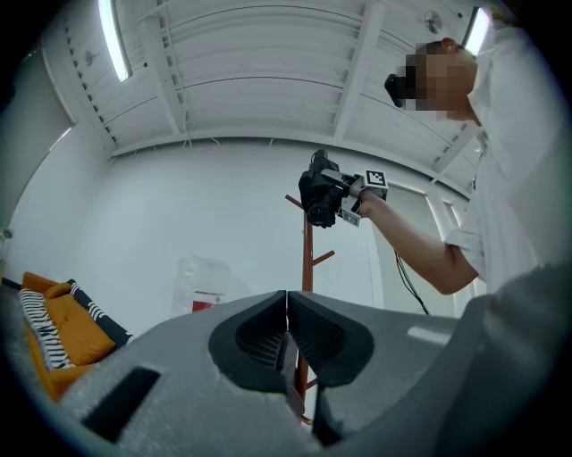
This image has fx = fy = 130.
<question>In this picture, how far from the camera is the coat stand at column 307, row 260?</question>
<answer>40.8 cm</answer>
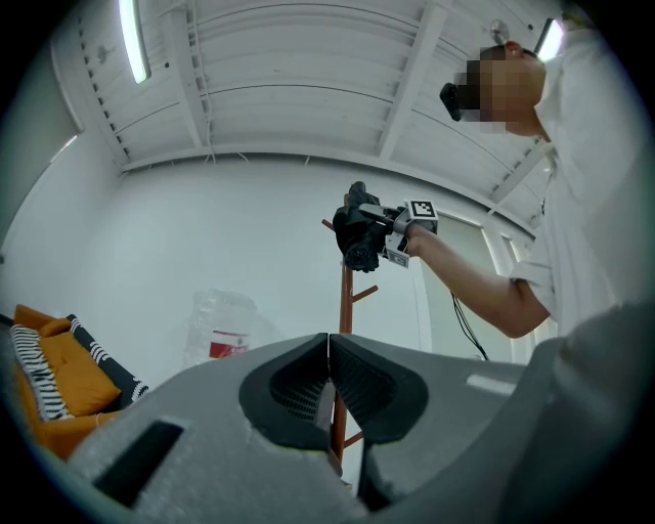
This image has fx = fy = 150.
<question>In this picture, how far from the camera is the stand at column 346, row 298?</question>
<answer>39.6 cm</answer>
